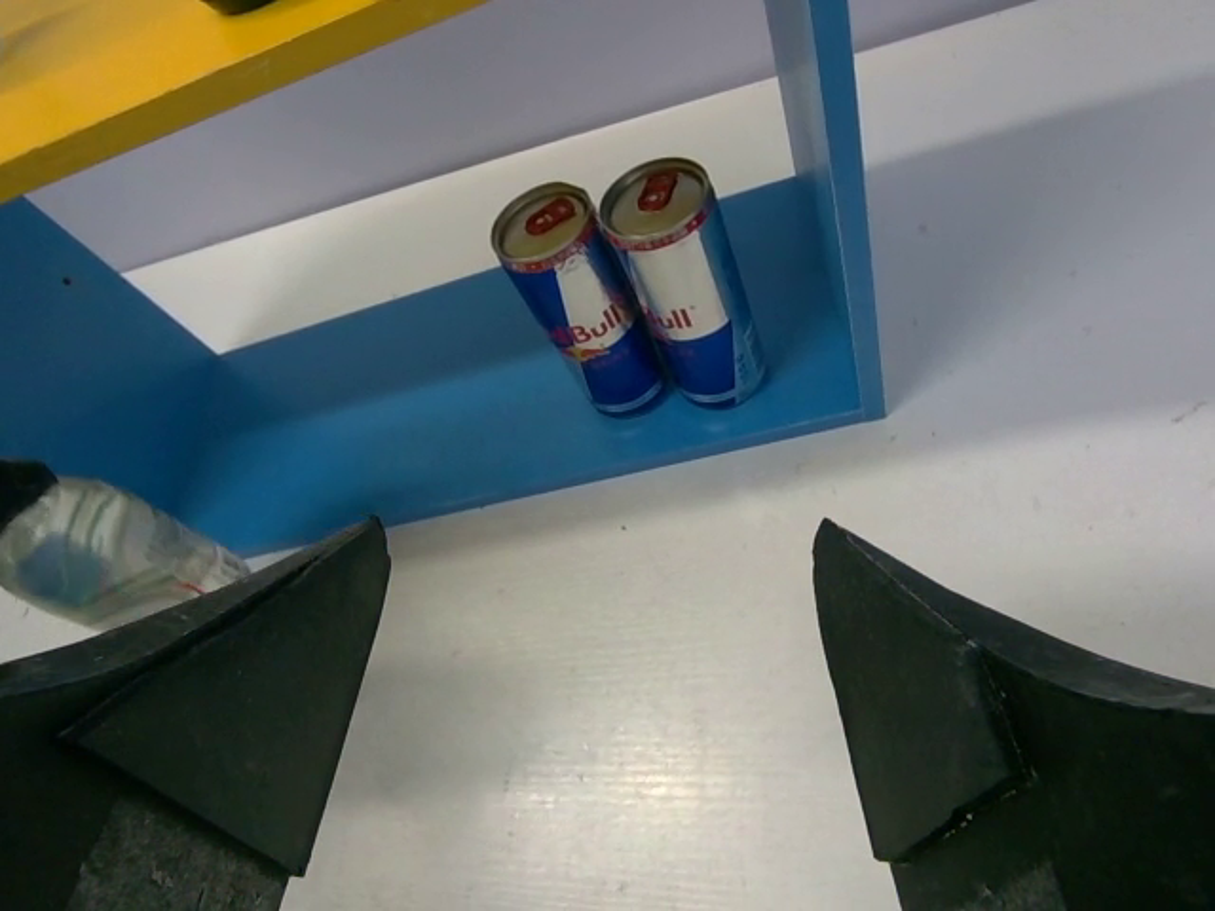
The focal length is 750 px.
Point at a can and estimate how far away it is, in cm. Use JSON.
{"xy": [659, 213], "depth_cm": 32.9}
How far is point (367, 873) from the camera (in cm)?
36.6
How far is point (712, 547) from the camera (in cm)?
39.6
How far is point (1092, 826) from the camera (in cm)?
6.1
